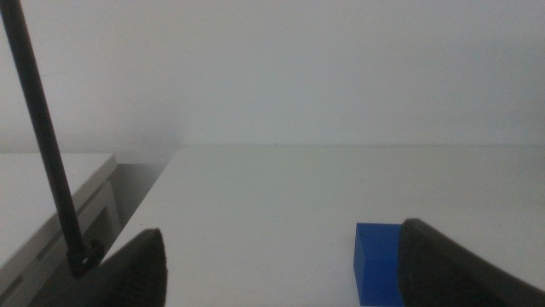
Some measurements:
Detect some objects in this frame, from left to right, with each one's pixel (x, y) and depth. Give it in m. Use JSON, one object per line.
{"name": "black pole", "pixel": [13, 17], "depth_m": 0.370}
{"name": "white cabinet", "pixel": [32, 246], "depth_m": 0.458}
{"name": "blue box", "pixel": [375, 248], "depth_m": 0.317}

